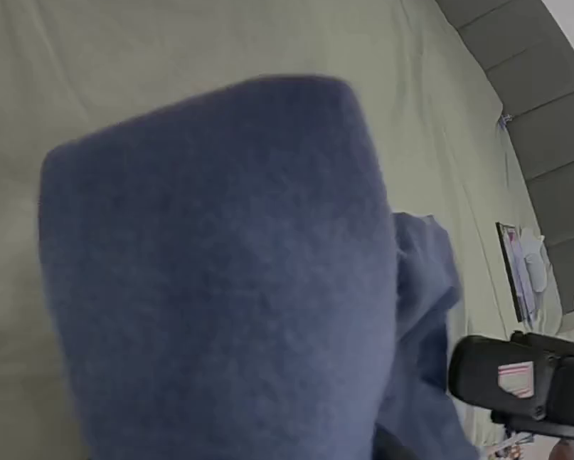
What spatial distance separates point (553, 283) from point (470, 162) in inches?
17.76

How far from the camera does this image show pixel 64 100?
112mm

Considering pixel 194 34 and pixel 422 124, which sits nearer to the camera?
pixel 194 34

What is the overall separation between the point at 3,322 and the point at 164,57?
122 millimetres

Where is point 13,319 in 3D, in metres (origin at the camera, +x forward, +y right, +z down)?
(0.082, -0.066, 0.022)

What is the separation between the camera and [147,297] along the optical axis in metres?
0.056

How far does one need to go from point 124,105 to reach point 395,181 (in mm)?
218

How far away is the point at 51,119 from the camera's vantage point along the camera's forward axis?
10.6 cm

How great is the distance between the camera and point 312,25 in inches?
11.29

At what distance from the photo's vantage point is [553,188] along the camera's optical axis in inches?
32.61

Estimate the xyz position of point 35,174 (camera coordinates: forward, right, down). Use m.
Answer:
(0.098, -0.070, -0.015)

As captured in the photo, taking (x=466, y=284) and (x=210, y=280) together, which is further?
(x=466, y=284)

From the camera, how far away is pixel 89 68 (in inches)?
4.82

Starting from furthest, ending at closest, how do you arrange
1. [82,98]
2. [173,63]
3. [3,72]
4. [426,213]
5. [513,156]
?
[513,156]
[426,213]
[173,63]
[82,98]
[3,72]

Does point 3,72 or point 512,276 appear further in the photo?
point 512,276

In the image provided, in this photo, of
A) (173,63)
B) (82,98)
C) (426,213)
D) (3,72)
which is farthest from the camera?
(426,213)

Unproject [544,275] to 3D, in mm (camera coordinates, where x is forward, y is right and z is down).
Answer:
(720, 526, 94)

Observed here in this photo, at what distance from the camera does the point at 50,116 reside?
106mm

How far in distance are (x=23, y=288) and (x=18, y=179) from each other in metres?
0.030

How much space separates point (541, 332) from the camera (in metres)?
0.646

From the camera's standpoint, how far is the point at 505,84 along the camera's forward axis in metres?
0.907

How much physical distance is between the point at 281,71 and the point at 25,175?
6.46 inches

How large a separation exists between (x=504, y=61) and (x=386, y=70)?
75.4 cm
